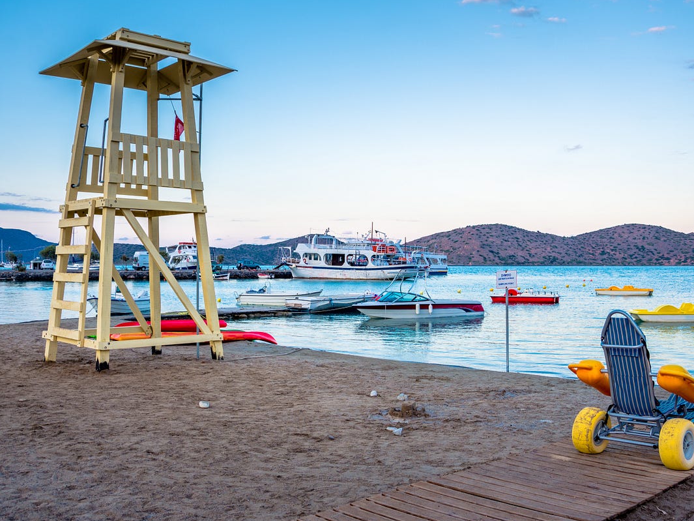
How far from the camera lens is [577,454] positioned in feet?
17.7

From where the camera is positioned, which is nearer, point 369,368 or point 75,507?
point 75,507

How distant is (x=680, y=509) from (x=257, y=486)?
3.04 metres

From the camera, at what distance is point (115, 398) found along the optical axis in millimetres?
8484

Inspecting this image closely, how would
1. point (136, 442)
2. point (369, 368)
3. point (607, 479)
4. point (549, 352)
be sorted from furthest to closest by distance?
1. point (549, 352)
2. point (369, 368)
3. point (136, 442)
4. point (607, 479)

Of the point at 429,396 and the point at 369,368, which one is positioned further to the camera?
the point at 369,368

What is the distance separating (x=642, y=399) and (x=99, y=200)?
27.0 ft

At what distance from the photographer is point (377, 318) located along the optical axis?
31.0 m

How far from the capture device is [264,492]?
15.8ft

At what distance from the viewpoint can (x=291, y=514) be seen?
14.3 ft

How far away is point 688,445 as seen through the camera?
16.5 ft

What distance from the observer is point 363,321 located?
101 feet

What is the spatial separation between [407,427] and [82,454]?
319 cm

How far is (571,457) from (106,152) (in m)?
8.15

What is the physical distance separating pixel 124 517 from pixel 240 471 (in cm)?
121

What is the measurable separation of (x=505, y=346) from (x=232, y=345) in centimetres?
992

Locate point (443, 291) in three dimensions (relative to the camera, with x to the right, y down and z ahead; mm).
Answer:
(11823, 3837, 77634)

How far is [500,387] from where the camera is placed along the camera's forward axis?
31.3 feet

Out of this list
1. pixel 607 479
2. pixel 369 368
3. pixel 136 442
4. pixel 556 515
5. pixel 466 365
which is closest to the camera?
pixel 556 515

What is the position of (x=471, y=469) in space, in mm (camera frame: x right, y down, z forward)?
(972, 1629, 4965)

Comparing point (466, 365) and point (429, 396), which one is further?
point (466, 365)

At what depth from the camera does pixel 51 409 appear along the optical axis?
25.3ft

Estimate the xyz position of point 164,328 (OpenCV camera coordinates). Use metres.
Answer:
(-4.66, 1.76, 16.83)
